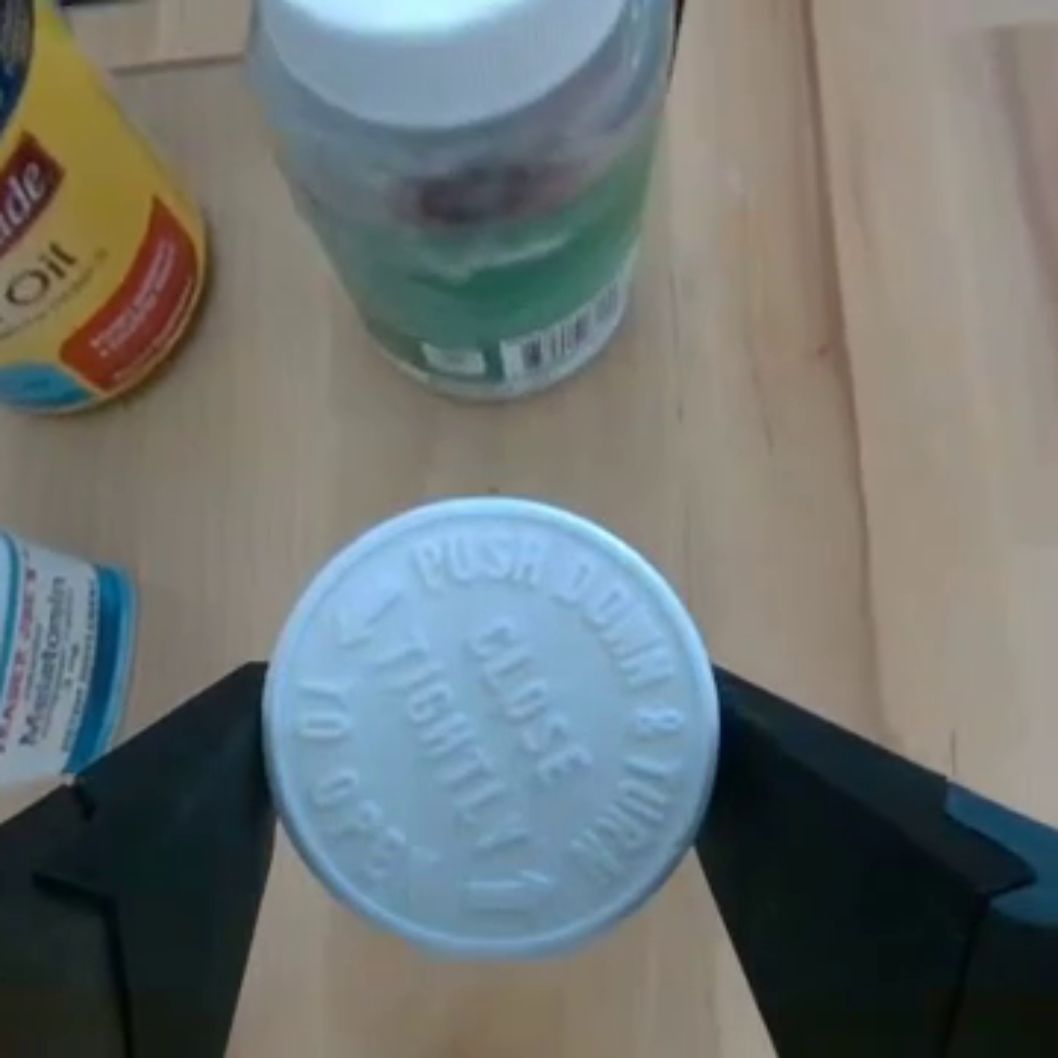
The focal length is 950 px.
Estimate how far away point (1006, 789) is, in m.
0.317
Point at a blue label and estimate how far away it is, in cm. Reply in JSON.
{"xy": [107, 665], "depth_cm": 20.6}
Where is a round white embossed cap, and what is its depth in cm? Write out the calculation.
Position in the image: (492, 730)
Opposite edges: (492, 501), (492, 956)
Size in pixels = 956 - 501 = 455 px
Real size: about 4.0 cm
Distance = focal length * real size / size in pixels = 950 * 4.0 / 455 = 8.4 cm
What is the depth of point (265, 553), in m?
0.218
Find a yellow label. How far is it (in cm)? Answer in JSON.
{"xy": [54, 260], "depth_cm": 17.3}
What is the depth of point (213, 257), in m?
0.234
